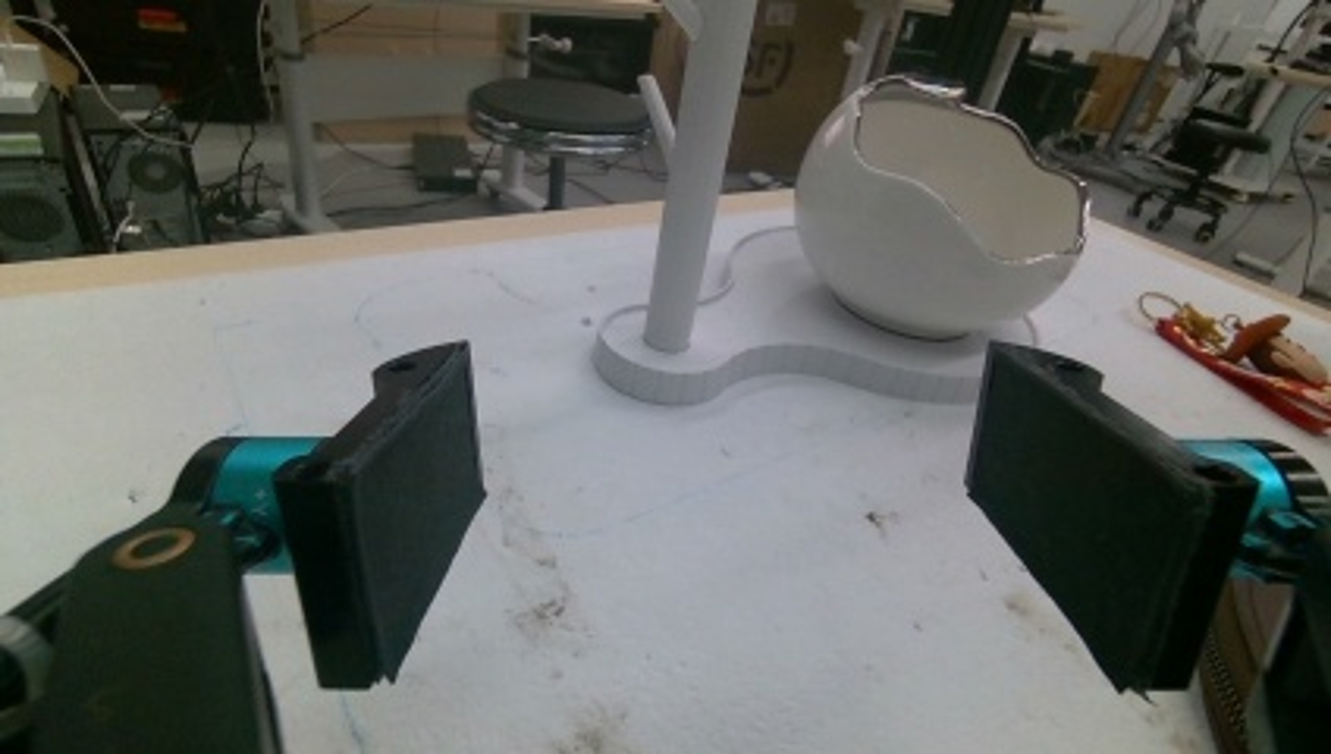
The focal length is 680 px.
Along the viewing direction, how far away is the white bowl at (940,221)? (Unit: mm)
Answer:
272 millimeters.
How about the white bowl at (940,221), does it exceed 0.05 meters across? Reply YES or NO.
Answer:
YES.
